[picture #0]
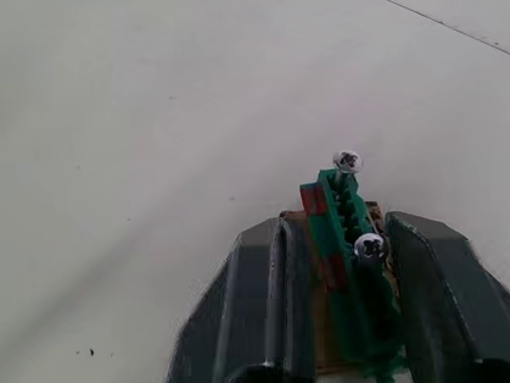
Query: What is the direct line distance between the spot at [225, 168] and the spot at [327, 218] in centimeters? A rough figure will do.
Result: ~5 centimeters
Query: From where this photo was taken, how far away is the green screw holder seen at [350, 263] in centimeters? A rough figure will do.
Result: ~10 centimeters
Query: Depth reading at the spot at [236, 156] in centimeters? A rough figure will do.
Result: ~15 centimeters
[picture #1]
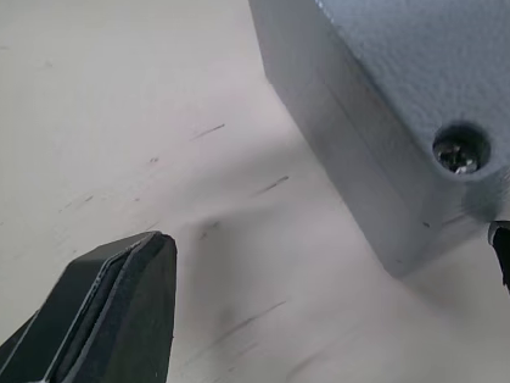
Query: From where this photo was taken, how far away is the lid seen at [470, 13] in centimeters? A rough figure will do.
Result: ~7 centimeters
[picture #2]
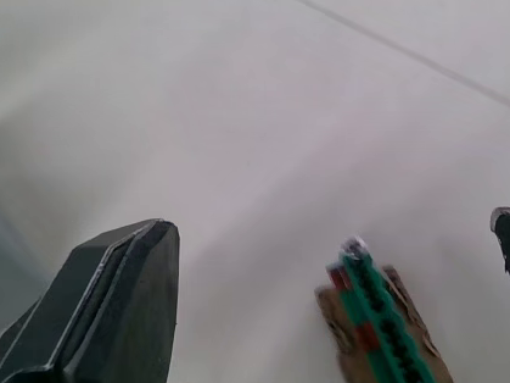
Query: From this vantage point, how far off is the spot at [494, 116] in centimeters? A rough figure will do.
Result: ~19 centimeters
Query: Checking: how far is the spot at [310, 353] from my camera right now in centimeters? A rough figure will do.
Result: ~14 centimeters
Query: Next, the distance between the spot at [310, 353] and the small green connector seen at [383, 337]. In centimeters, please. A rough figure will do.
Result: ~3 centimeters
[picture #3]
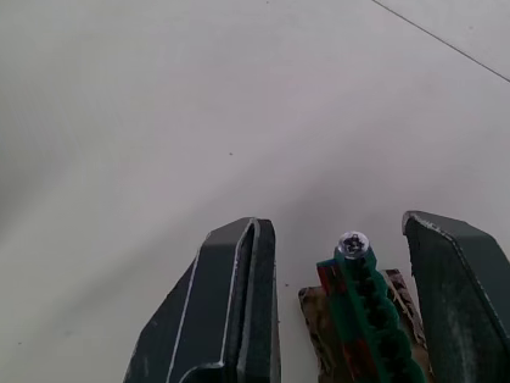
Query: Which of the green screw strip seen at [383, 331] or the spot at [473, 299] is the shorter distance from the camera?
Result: the spot at [473, 299]
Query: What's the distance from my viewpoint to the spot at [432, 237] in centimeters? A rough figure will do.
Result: ~8 centimeters
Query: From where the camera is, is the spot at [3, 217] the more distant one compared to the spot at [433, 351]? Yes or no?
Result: yes
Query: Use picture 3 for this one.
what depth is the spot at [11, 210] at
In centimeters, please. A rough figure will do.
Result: ~14 centimeters
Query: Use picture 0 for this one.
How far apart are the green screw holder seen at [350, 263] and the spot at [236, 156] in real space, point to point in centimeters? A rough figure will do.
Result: ~6 centimeters
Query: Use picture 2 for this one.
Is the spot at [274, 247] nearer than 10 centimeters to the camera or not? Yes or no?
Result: no
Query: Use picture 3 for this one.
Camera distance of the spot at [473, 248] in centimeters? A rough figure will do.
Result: ~7 centimeters
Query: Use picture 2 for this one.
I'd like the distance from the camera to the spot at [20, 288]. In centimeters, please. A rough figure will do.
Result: ~14 centimeters
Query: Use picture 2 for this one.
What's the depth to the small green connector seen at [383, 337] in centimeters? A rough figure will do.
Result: ~13 centimeters
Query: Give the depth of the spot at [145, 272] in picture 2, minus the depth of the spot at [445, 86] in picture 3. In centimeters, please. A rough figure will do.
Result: -9 centimeters
